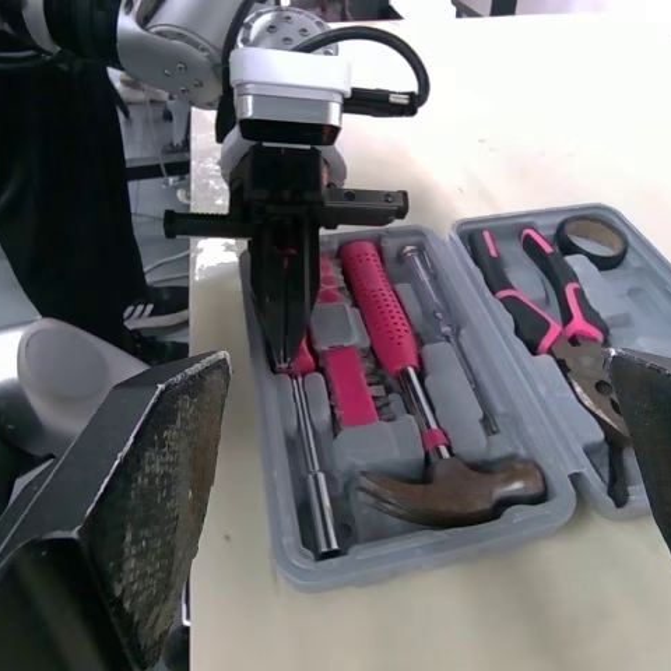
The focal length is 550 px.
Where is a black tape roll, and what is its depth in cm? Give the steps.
Pixel: (607, 250)
Opposite edges: (559, 226), (625, 254)
Apparent size = √((625 - 559)² + (254 - 226)²) = 72 px
Actual size ≈ 4.3 cm
Depth = focal length · actual size / apparent size = 550 · 4.3 / 72 = 32.8 cm
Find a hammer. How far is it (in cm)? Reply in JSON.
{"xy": [457, 495], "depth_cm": 22.4}
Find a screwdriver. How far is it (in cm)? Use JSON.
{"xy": [414, 257], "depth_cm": 33.6}
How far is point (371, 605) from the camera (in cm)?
20.5
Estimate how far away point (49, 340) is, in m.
0.377
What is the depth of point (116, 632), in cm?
6.0
